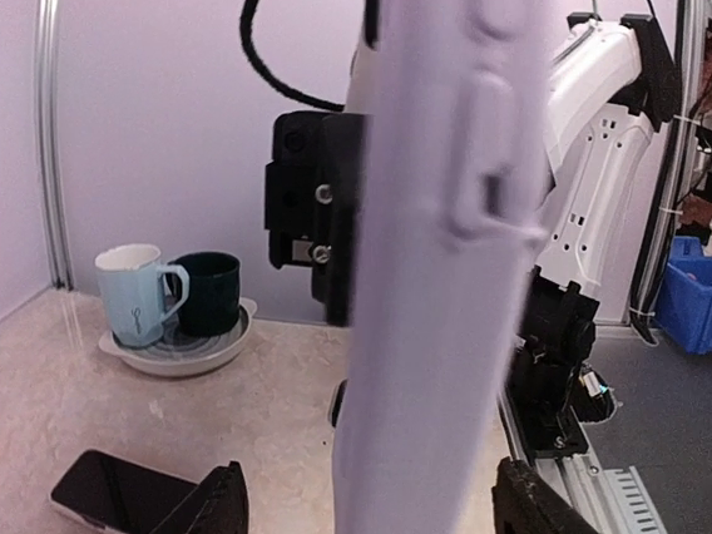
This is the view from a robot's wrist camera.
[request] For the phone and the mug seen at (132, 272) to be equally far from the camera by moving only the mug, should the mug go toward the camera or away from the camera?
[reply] toward the camera
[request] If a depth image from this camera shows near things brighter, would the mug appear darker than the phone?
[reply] yes
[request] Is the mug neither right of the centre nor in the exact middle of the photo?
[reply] yes
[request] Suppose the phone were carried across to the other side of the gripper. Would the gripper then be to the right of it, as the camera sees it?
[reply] no
